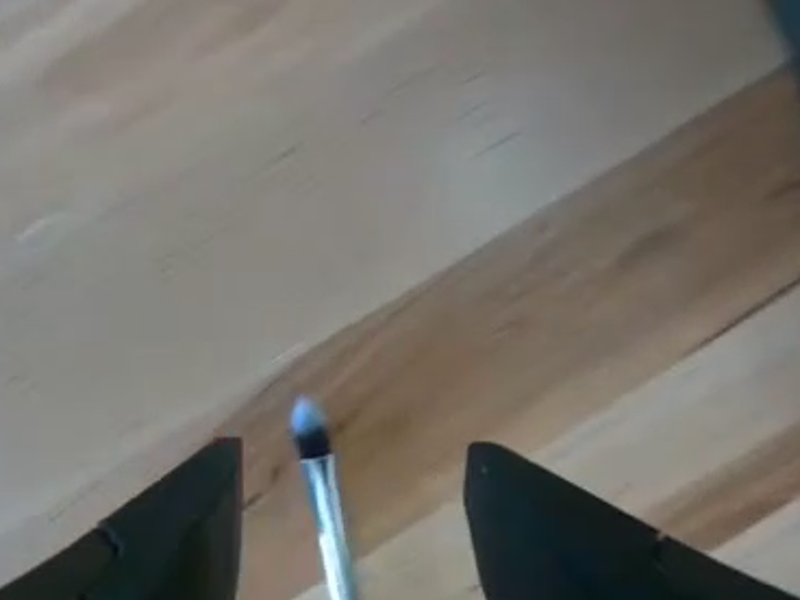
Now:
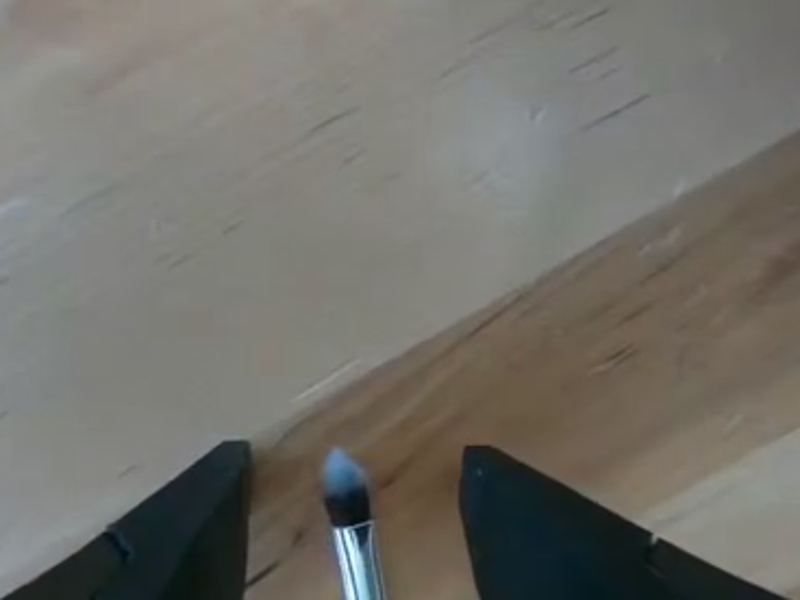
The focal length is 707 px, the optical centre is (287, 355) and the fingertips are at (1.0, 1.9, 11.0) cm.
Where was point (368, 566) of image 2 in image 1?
[330, 493]
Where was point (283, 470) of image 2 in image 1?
[262, 419]
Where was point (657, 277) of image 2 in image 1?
[536, 266]
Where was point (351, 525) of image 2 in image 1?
[315, 457]
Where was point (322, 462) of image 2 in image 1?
[292, 411]
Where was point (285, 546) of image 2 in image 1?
[267, 480]
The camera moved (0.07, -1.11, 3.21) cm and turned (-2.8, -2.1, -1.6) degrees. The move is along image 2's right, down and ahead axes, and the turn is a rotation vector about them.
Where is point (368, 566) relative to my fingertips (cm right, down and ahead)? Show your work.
Same point in image 1: (330, 493)
Lens distortion: small
With the camera's turn undone = (330, 493) rotated by (2.8, 2.1, 1.6) degrees = (352, 459)
Parallax in y = 459 − 566 = -107 px
Pixels from centre = 459 − 355 = 104 px
Depth = (focal length × move down − pixels from centre × move ahead) ÷ parallax = (707 × (-1.11) − 104 × 3.21) ÷ (-107) = (-784.77 − 333.84) ÷ (-107) = -1118.61 ÷ (-107) = 10.5 cm
Right of the camera = (x − centre x) × depth ÷ focal length = (368 − 287) × 10.5 ÷ 707 = 1.2 cm
Down from the camera = (y − centre y) × depth ÷ focal length = (566 − 355) × 10.5 ÷ 707 = 3.1 cm
Offset = (right, down, depth) − fingertips = (1.2, 3.1, 10.5) − (1.0, 1.9, 11.0) = (0.2, 1.2, -0.5) cm
Would the fingertips close on that exact spot? maybe
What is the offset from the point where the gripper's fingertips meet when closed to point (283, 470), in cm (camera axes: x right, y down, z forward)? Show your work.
Same point in image 1: (262, 419)
Lens distortion: small
With the camera's turn undone = (262, 419) rotated by (2.8, 2.1, 1.6) degrees = (287, 384)
Parallax in y = 384 − 470 = -86 px
Pixels from centre = 384 − 355 = 29 px
Depth = (focal length × move down − pixels from centre × move ahead) ÷ parallax = (707 × (-1.11) − 29 × 3.21) ÷ (-86) = (-784.77 − 93.09) ÷ (-86) = -877.86 ÷ (-86) = 10.2 cm
Right of the camera = (x − centre x) × depth ÷ focal length = (283 − 287) × 10.2 ÷ 707 = -0.1 cm
Down from the camera = (y − centre y) × depth ÷ focal length = (470 − 355) × 10.2 ÷ 707 = 1.7 cm
Offset = (right, down, depth) − fingertips = (-0.1, 1.7, 10.2) − (1.0, 1.9, 11.0) = (-1.1, -0.2, -0.8) cm
Would the fingertips close on that exact spot? yes
